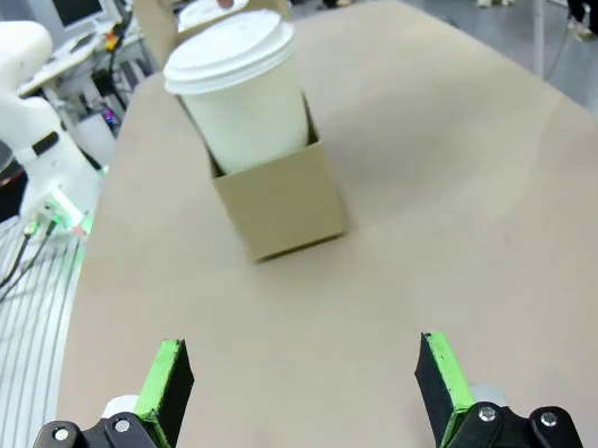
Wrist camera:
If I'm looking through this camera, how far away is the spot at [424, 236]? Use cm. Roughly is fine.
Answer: Maybe 32 cm.
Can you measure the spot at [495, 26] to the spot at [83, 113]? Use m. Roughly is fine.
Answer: About 3.06 m.
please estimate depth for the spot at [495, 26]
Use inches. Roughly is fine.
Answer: Approximately 111 in.
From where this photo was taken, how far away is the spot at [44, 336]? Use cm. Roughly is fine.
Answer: Looks like 55 cm.
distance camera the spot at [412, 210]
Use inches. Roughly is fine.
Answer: The camera is 14 in from the spot at [412, 210].
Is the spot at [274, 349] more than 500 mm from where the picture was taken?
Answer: No.
